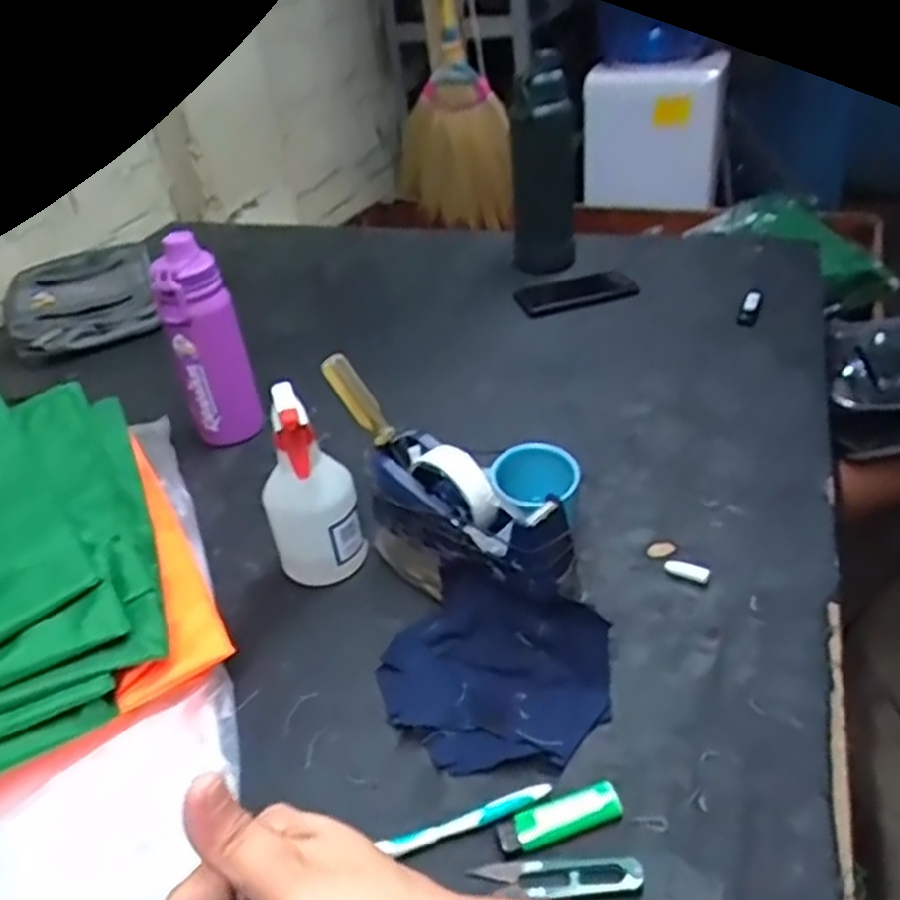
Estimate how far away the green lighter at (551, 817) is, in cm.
49.7
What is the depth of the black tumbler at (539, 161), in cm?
114.1
